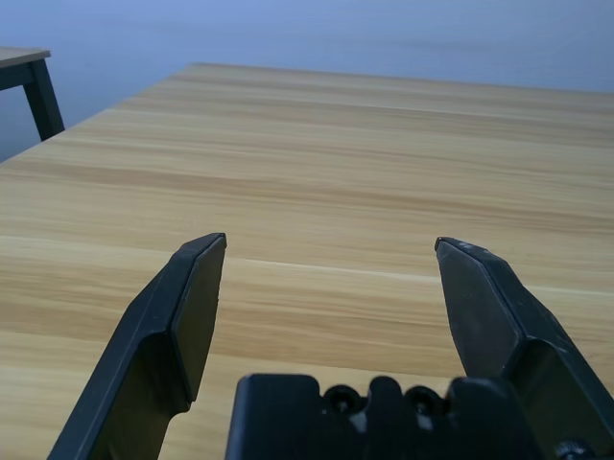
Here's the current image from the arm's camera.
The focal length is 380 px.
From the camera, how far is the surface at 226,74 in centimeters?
about 85.0 centimeters

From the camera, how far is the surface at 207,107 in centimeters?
about 62.3 centimeters

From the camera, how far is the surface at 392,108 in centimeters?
about 66.5 centimeters

